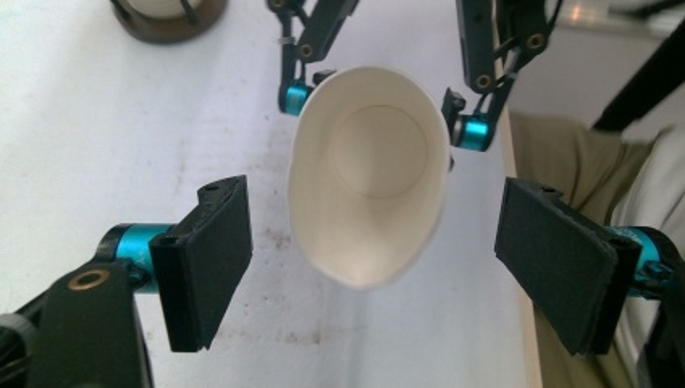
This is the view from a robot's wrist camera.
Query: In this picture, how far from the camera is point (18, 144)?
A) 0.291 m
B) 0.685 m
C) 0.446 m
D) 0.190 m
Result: A
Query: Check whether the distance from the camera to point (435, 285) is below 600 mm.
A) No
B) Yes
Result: B
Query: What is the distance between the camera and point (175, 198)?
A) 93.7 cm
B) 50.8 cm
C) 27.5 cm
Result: C
